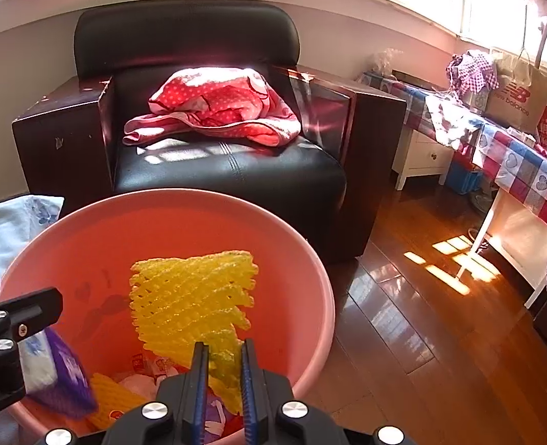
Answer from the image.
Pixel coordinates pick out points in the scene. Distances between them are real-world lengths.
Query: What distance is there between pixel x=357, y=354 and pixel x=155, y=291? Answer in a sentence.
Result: Measured in 3D, the distance from pixel x=357, y=354 to pixel x=155, y=291 is 72.1 cm.
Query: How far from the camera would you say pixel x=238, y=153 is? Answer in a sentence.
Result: The z-distance from the camera to pixel x=238, y=153 is 74.8 cm.
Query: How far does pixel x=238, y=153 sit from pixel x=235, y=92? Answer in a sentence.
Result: The distance of pixel x=235, y=92 from pixel x=238, y=153 is about 22.4 cm.
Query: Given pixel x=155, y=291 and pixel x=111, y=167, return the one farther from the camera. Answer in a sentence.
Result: Of pixel x=155, y=291 and pixel x=111, y=167, the camera is farther from pixel x=111, y=167.
